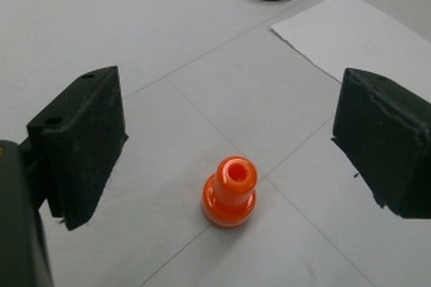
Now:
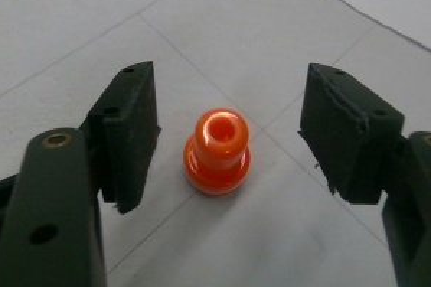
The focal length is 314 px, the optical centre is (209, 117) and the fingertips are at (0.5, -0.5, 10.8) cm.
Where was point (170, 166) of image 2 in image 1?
[190, 202]
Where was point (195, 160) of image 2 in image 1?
[213, 196]
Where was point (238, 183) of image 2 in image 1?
[245, 218]
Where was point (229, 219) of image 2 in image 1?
[237, 249]
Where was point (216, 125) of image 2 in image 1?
[232, 168]
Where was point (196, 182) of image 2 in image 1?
[212, 215]
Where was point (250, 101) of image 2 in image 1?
[255, 152]
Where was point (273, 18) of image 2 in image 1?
[274, 86]
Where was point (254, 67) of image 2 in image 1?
[259, 124]
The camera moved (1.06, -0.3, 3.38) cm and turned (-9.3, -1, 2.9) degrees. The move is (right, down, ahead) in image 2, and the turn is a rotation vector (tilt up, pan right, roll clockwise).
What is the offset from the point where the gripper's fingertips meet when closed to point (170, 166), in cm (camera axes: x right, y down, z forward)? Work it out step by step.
In image 1: (190, 202)
Lens distortion: small
Without the rotation = (190, 202) rotated by (9.3, 1, -2.9) degrees = (199, 150)
Parallax in x = 199 - 170 = 29 px
Pixels from centre = 199 - 209 = -10 px
Depth = (focal length · move right - pixels from centre · move ahead) / parallax = (314 · 1.06 - (-10) · 3.38) / 29 = (332.84 - (-33.8)) / 29 = 366.64 / 29 = 12.6 cm
Right of the camera = (x - centre x) · depth / focal length = (170 - 209) · 12.6 / 314 = -1.6 cm
Down from the camera = (y - centre y) · depth / focal length = (166 - 117) · 12.6 / 314 = 2.0 cm
From the fingertips = (right, down, depth) - fingertips = (-1.6, 2.0, 12.6) - (0.5, -0.5, 10.8) = (-2.1, 2.5, 1.8) cm
Between the fingers? no
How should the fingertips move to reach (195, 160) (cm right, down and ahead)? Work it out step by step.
In image 1: (213, 196)
Lens distortion: small
Without the rotation = (213, 196) rotated by (9.3, 1, -2.9) degrees = (221, 143)
Parallax in x = 221 - 195 = 26 px
Pixels from centre = 221 - 209 = 12 px
Depth = (focal length · move right - pixels from centre · move ahead) / parallax = (314 · 1.06 - 12 · 3.38) / 26 = (332.84 - 40.56) / 26 = 292.28 / 26 = 11.2 cm
Right of the camera = (x - centre x) · depth / focal length = (195 - 209) · 11.2 / 314 = -0.5 cm
Down from the camera = (y - centre y) · depth / focal length = (160 - 117) · 11.2 / 314 = 1.5 cm
From the fingertips = (right, down, depth) - fingertips = (-0.5, 1.5, 11.2) - (0.5, -0.5, 10.8) = (-1.0, 2.0, 0.4) cm
Between the fingers? no
